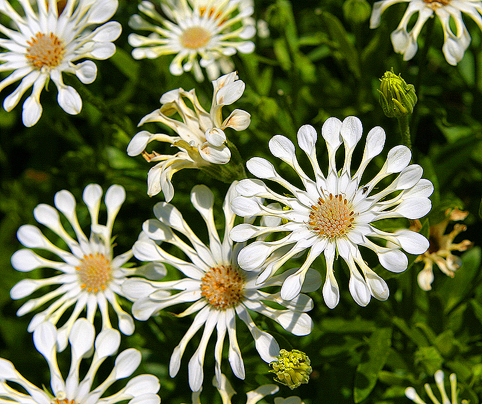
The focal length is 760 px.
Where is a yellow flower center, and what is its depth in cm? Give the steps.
Pixel: (331, 217)
Opposite edges: (309, 224), (352, 209)
Size in the image = sqrt((352 - 309)^2 + (224 - 209)^2) = 46 px
Real size: about 1.2 cm
Depth = focal length * real size / size in the image = 760 * 1.2 / 46 = 19.8 cm
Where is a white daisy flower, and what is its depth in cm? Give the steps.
Pixel: (212, 288)
Opposite edges: (147, 221), (276, 356)
Size in the image = sqrt((276 - 147)^2 + (356 - 221)^2) = 187 px
Real size: about 5.5 cm
Depth = focal length * real size / size in the image = 760 * 5.5 / 187 = 22.4 cm
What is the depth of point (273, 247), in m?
0.203
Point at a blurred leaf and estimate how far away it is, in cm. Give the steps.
Pixel: (342, 43)
Opposite edges: (325, 11), (359, 76)
Size in the image = sqrt((359 - 325)^2 + (76 - 11)^2) = 73 px
Real size: about 2.7 cm
Depth = focal length * real size / size in the image = 760 * 2.7 / 73 = 28.1 cm
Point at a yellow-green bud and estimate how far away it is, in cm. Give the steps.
Pixel: (396, 96)
Opposite edges: (387, 71), (403, 114)
Size in the image = sqrt((403 - 387)^2 + (114 - 71)^2) = 46 px
Real size: about 1.3 cm
Depth = focal length * real size / size in the image = 760 * 1.3 / 46 = 21.5 cm
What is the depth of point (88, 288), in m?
0.248
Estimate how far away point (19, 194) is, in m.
0.317
